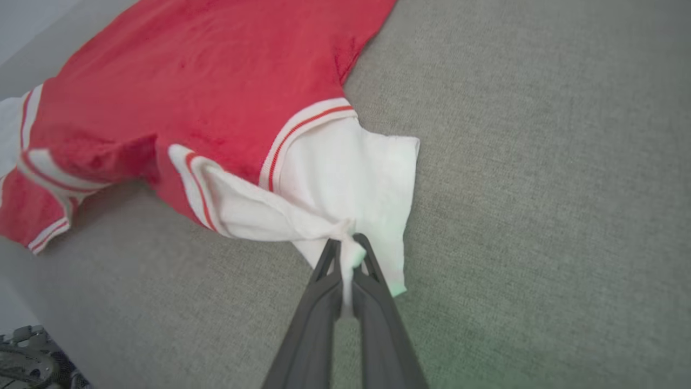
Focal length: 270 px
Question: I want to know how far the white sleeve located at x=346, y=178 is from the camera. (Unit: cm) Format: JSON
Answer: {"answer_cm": 13.9}

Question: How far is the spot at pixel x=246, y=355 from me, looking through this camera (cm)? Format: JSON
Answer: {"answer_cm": 13.5}

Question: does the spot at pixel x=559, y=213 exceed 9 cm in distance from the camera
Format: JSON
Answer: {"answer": true}

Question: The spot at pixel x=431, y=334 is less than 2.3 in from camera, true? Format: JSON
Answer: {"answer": false}

